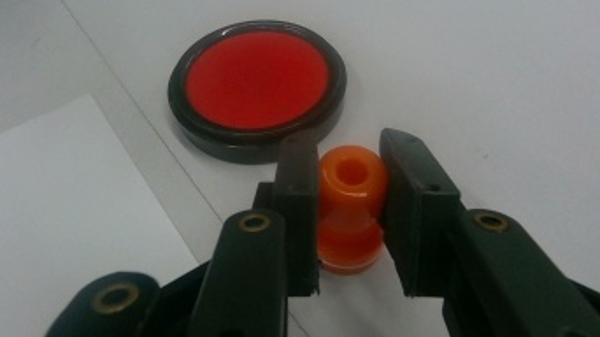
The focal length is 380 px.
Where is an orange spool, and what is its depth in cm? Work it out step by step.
Position in the image: (353, 169)
Edges: (350, 273), (354, 147)
Span in the image = sqrt((354 - 350)**2 + (273 - 147)**2) = 126 px
Physical span ~ 3.3 cm
Depth = focal length * physical span / span in the image = 380 * 3.3 / 126 = 10.0 cm
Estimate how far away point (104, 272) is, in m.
0.12
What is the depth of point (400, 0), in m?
0.20
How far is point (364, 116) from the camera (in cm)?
15.0
